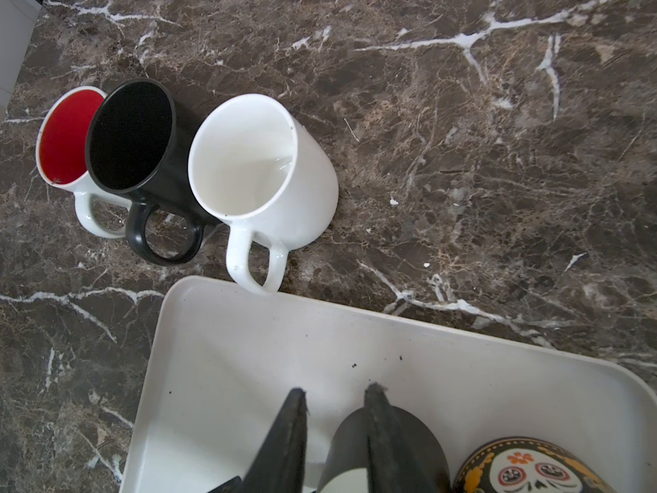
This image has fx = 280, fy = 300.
**Rotate the picture 90 degrees clockwise. Does the black mug at (142, 127) end up above or below the white mug at (290, 185)?**
Above

**Which horizontal direction in the camera image points from the white mug at (290, 185) toward the black mug at (142, 127): right or left?**
Left

